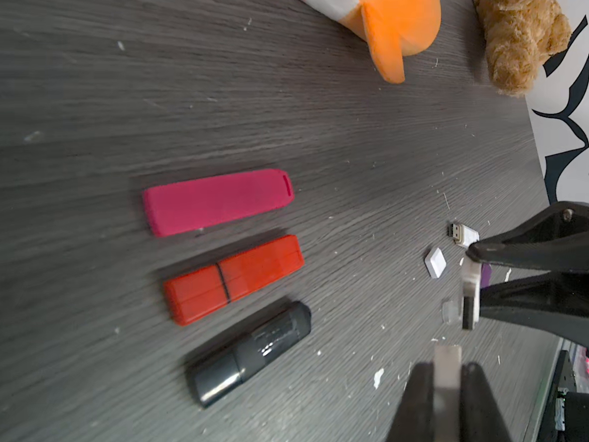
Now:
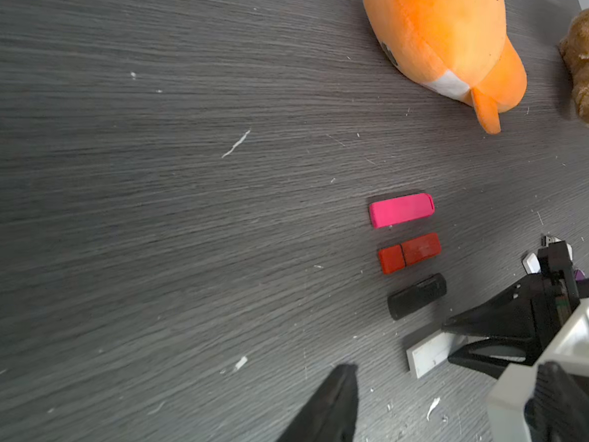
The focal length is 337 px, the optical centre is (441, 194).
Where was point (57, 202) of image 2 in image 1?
out of view
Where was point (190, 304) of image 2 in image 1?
out of view
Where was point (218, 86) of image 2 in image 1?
out of view
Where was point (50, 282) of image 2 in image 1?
out of view
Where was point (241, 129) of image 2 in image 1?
out of view
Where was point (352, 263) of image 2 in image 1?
[89, 318]
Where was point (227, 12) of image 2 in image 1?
out of view
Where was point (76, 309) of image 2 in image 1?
out of view
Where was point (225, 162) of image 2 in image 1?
out of view
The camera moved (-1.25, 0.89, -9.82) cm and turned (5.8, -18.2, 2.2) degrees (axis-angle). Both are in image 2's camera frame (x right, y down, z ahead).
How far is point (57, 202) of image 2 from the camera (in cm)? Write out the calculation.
In image 1: out of view, so can't triangulate
Estimated depth: about 15.0 cm
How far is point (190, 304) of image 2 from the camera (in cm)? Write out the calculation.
In image 1: out of view, so can't triangulate
Estimated depth: about 17.0 cm
